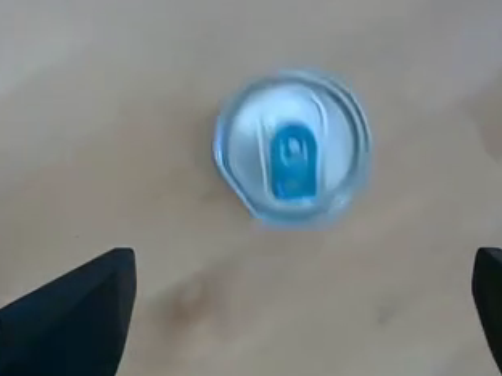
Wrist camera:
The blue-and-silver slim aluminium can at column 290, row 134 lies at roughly 30.2 cm from the camera.
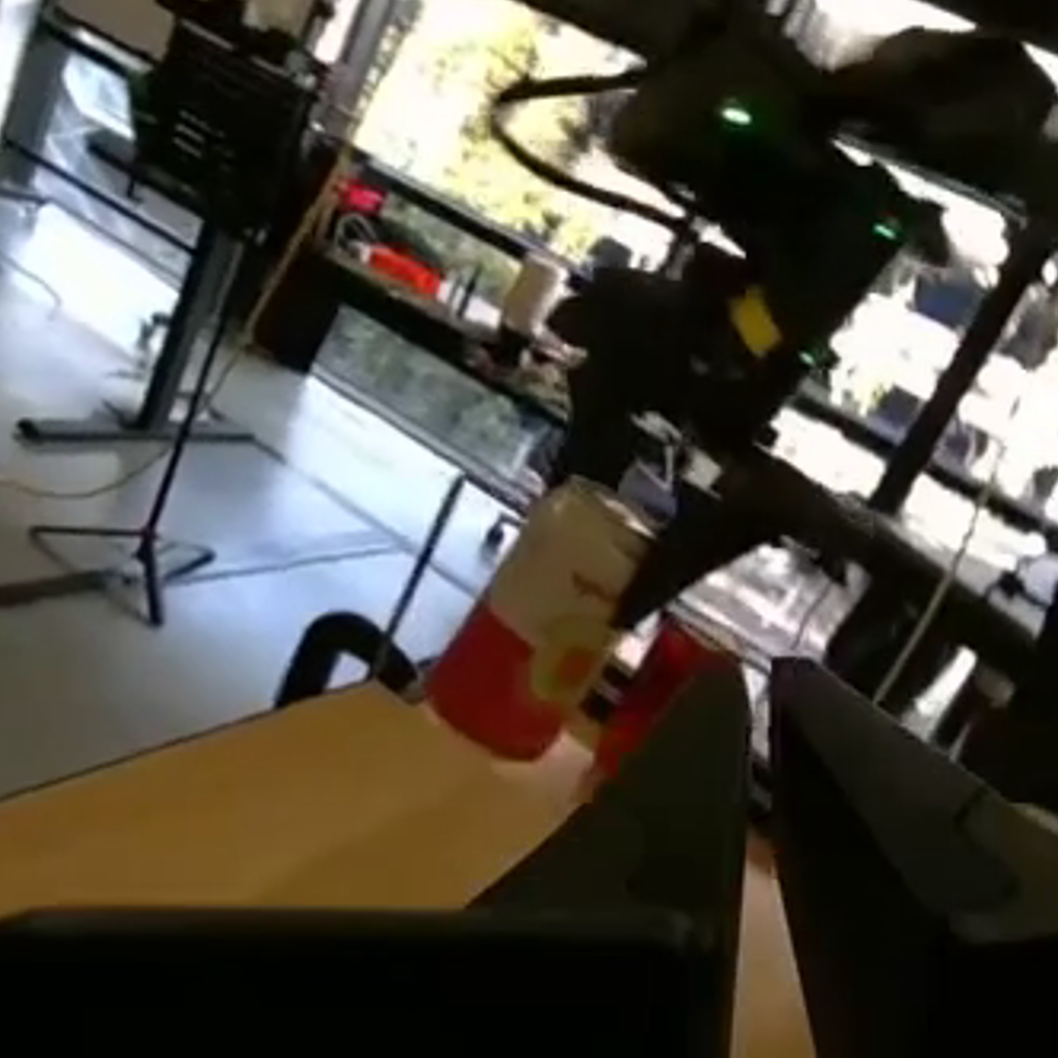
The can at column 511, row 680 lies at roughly 44.2 cm from the camera.
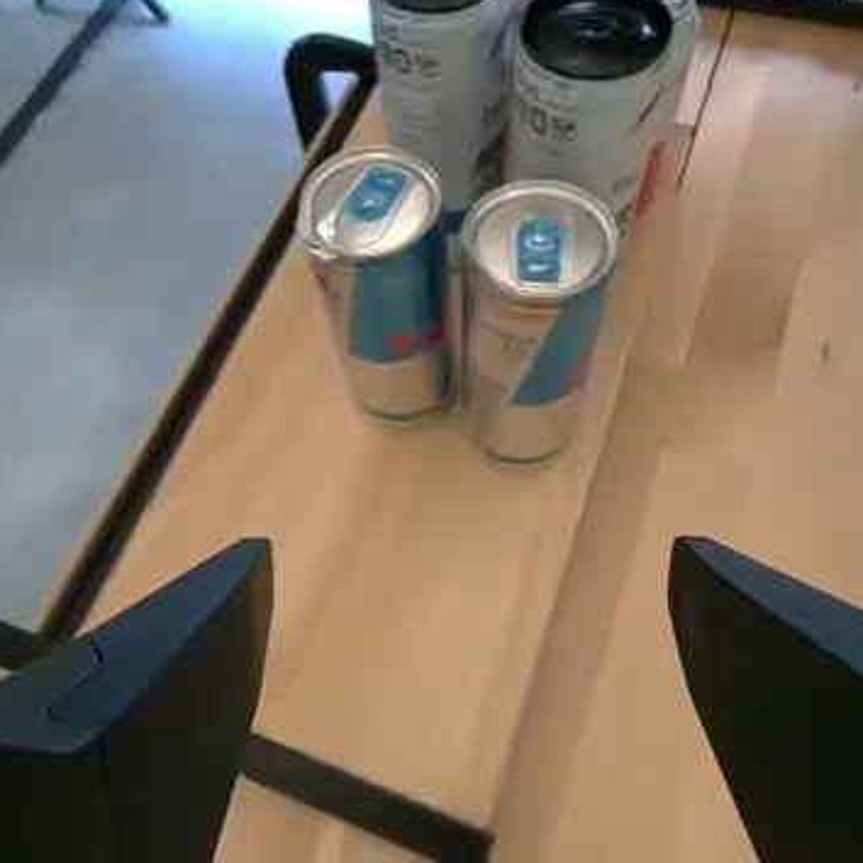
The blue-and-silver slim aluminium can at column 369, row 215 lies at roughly 28.3 cm from the camera.
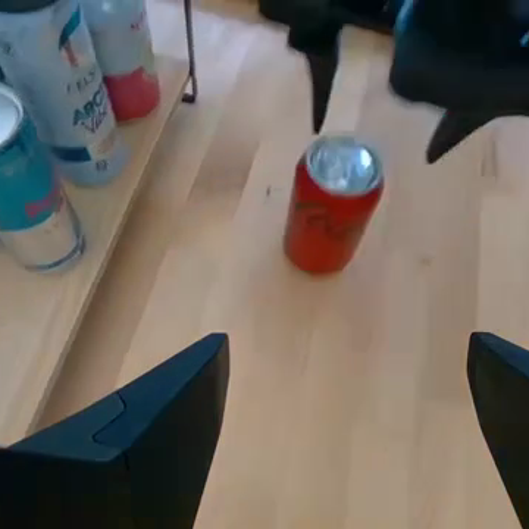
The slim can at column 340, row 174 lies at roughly 32.8 cm from the camera.
